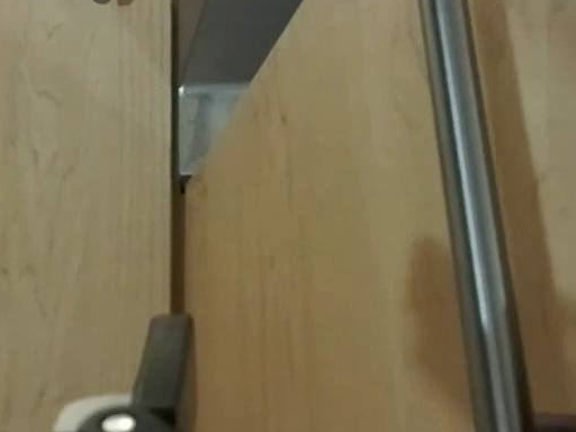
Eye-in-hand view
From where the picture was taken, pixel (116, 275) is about 20.3 inches away.
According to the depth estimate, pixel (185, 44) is 22.1 inches from the camera.
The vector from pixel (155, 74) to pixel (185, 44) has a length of 1.3 inches.
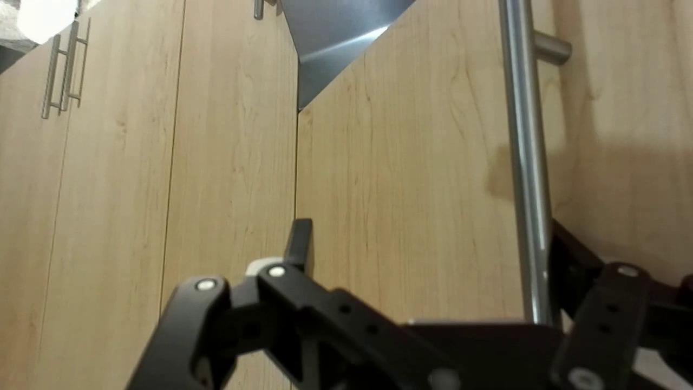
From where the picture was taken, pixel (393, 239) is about 15.0 inches away.
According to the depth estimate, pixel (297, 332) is 3.9 inches from the camera.
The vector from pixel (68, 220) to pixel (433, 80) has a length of 29.8 inches.
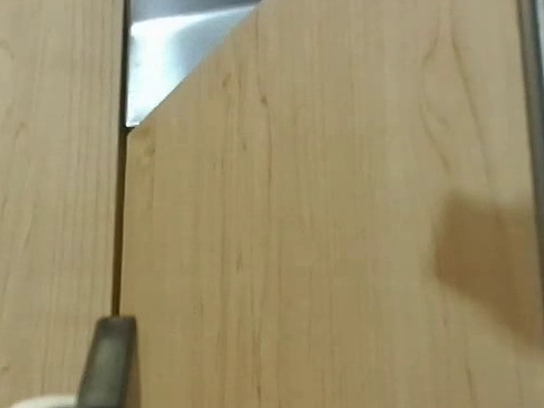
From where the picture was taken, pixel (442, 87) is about 17.4 inches away.
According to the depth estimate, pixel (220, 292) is 17.3 inches from the camera.
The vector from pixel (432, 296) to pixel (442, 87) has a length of 4.4 inches.
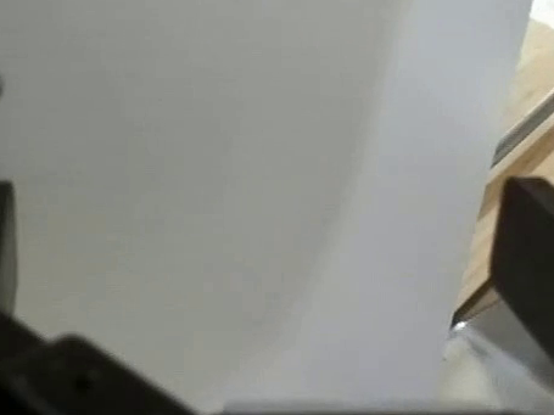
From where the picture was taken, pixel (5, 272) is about 5.1 inches away.
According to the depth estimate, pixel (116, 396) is 3.5 inches from the camera.
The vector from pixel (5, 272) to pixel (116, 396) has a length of 1.9 inches.
